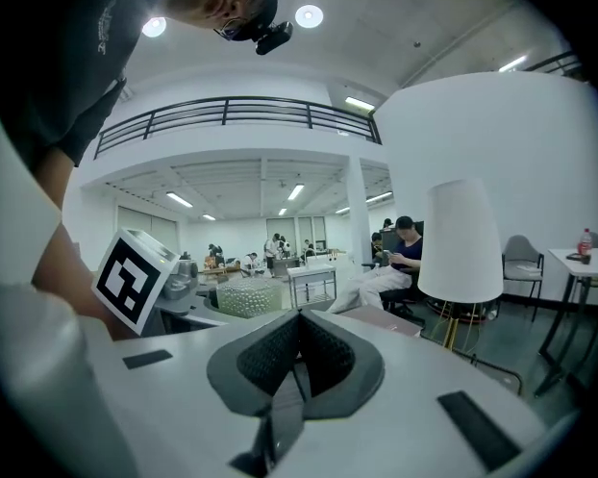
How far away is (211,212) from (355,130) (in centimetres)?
519.4

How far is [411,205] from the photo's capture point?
2127 millimetres

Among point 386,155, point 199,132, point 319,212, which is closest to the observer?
point 199,132

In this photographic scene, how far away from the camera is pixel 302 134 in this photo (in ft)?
6.614

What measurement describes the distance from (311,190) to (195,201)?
3.634m

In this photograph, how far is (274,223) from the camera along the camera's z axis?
5.390 meters

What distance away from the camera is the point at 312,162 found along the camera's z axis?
2794 mm

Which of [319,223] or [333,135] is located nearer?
[333,135]

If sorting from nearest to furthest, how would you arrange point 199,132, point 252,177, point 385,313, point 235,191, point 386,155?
point 385,313 → point 199,132 → point 386,155 → point 252,177 → point 235,191

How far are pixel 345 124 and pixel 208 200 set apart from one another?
14.236ft

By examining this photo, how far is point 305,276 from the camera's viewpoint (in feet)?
6.818

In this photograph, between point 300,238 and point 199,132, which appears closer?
point 199,132

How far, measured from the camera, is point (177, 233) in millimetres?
4953

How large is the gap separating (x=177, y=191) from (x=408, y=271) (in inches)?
190.45

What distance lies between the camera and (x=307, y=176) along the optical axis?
3510 mm

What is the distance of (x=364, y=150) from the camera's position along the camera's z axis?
2342mm

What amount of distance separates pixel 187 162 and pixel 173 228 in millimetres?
4631

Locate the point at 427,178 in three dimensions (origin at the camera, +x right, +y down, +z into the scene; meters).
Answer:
(2.043, -0.966, 1.777)

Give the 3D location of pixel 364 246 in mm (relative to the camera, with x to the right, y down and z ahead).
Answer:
(1073, 126, 2255)

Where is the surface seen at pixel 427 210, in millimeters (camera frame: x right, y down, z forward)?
(217, -49, 197)

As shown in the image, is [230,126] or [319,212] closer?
[230,126]

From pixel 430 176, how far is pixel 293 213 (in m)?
4.293

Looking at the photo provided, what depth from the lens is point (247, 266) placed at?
11.930ft
